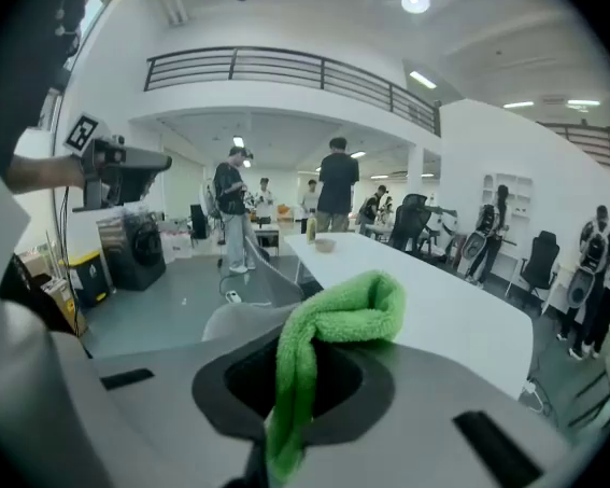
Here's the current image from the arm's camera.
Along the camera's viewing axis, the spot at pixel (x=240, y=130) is 3.03 m out.
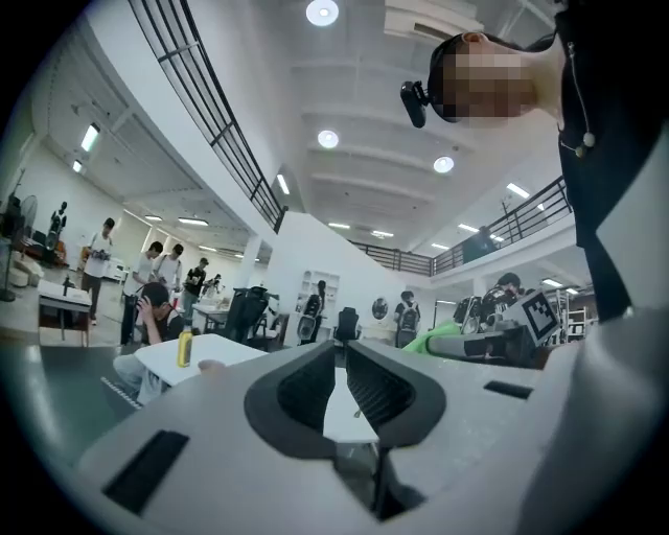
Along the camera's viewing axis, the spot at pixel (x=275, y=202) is 4.09 m out.
